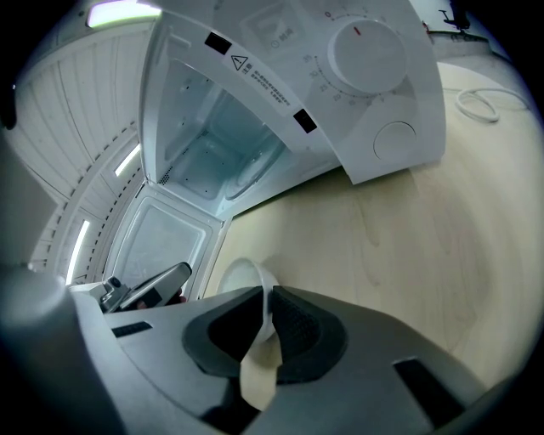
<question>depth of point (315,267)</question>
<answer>13.1 centimeters</answer>
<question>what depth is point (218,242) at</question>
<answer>35.0 centimeters</answer>
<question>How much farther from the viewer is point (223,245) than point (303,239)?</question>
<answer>19.1 centimeters</answer>
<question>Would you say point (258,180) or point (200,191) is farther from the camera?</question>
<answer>point (200,191)</answer>
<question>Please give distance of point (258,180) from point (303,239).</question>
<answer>13.0 centimeters</answer>
